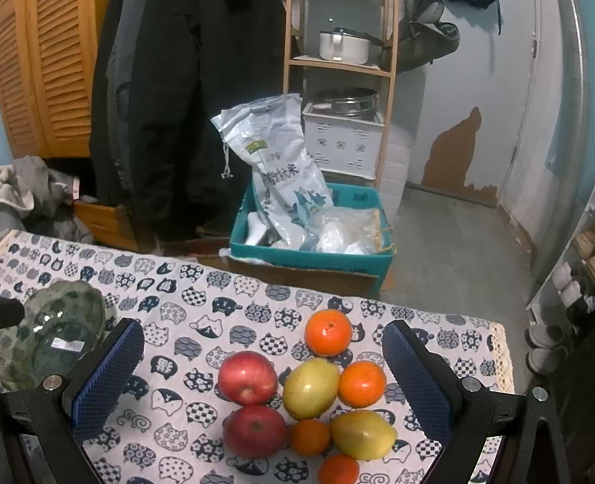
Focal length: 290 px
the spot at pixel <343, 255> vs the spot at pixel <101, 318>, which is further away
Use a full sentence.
Comparing the spot at pixel <101, 318> and the spot at pixel <343, 255>, the more distant object is the spot at pixel <343, 255>.
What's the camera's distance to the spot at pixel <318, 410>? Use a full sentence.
From the lens, the spot at pixel <318, 410> is about 30.0 centimeters away.
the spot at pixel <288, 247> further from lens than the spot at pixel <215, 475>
yes
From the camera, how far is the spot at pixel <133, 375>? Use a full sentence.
Measured from the camera, the spot at pixel <133, 375> is 31.0 centimeters away.
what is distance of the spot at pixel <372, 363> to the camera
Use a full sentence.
The spot at pixel <372, 363> is at a depth of 34.3 centimeters.
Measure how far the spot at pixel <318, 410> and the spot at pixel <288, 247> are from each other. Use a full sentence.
A string stretched from the spot at pixel <318, 410> to the spot at pixel <288, 247> would measure 38.1 centimeters.
